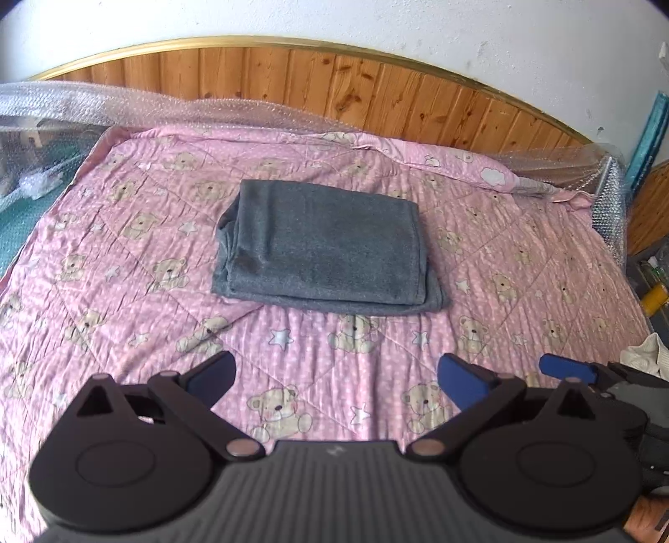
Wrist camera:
Find the distance between the surface at [270, 391] and the camera.
Depth: 305 mm.
Please tell me the depth of the surface at [258, 29] as seen from the camera.
About 430 mm from the camera.
Which object has the greater depth, the surface at [404, 239] or the surface at [446, 179]?
I think the surface at [446, 179].
I'm wondering how far the surface at [397, 145] is from the surface at [404, 239].
The distance is about 321 mm.
Which is further into the scene, the surface at [508, 158] or the surface at [514, 478]?
The farther one is the surface at [508, 158].
How much distance separates the camera from the surface at [397, 145]?
The camera is 628 mm from the surface at [397, 145].
